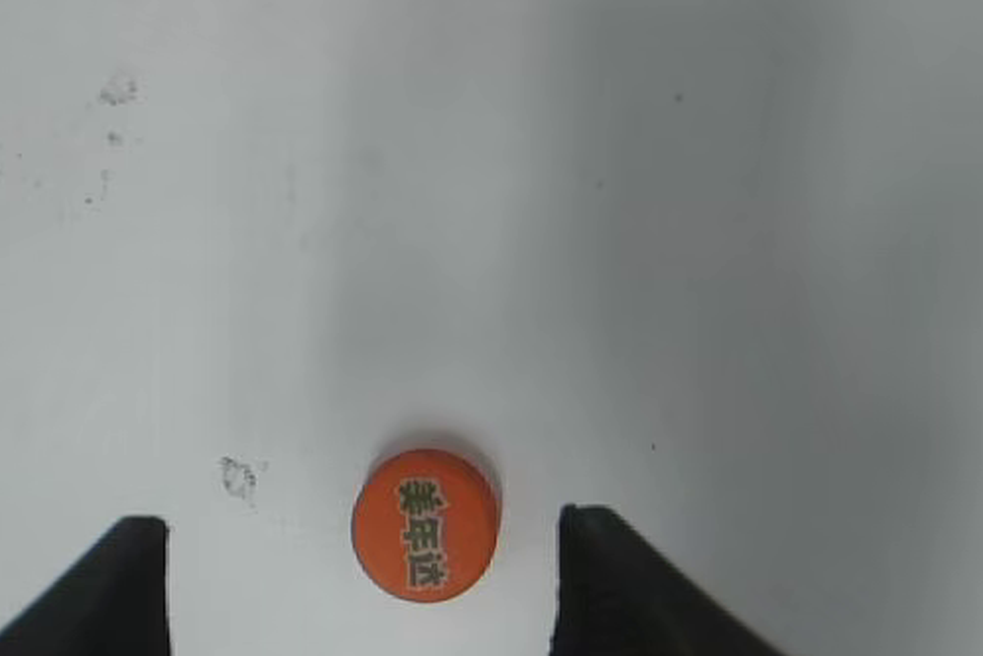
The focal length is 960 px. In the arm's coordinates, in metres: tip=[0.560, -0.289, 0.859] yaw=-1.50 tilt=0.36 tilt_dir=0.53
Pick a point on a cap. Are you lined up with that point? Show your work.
Cap: at (422, 521)
Spot straight below the gripper: (413, 485)
Error right in the image ≈ 0.001 m
Error up in the image ≈ -0.007 m
Image right, in the arm's axes = (cos(yaw), sin(yaw)) = (cos(-1.50), sin(-1.50)) = (0.071, -0.997)
Image up, in the arm's axes = (-sin(yaw), cos(yaw)) = (0.997, 0.071)
Move = error right × image right + error up × image up = 0.001 × (0.071, -0.997) + (-0.007) × (0.997, 0.071) = (-0.007, -0.001) m
New position = tip + move = (0.560, -0.289) + (-0.007, -0.001) = (0.553, -0.290) m
Distance to move = √((-0.007)² + (-0.001)²) = 0.007 m
Lined up (within 0.02 m)? 0.007 < 0.02, so yes
